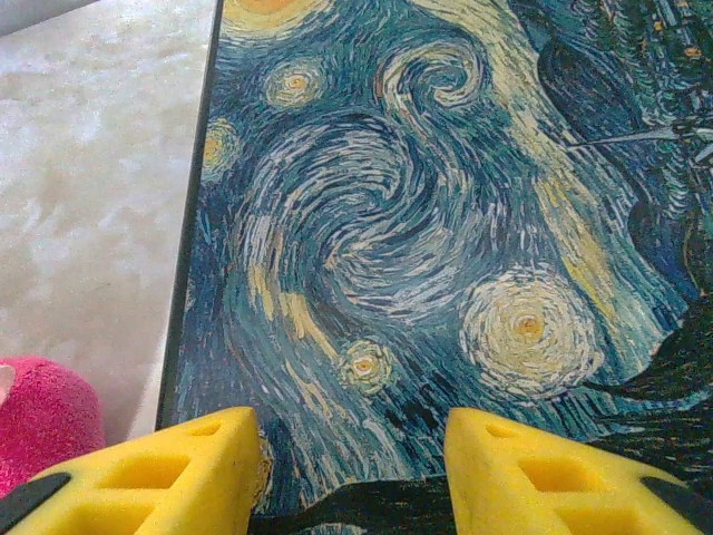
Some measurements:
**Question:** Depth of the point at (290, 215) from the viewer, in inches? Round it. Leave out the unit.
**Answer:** 5

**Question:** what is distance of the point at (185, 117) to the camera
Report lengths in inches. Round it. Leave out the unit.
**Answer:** 10

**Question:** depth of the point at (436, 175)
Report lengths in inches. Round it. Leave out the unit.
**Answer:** 5

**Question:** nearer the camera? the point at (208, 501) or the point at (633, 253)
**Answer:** point at (208, 501)

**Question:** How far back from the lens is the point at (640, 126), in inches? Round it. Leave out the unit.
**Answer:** 4

